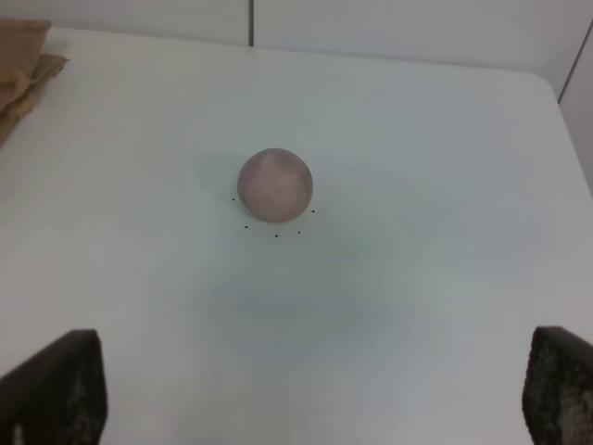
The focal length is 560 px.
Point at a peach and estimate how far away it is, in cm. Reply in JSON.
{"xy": [275, 184], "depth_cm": 47.5}
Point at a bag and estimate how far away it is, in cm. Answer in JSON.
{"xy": [23, 65], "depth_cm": 61.4}
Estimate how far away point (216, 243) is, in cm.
49.8
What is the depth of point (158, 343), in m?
0.430
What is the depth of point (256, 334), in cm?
43.9
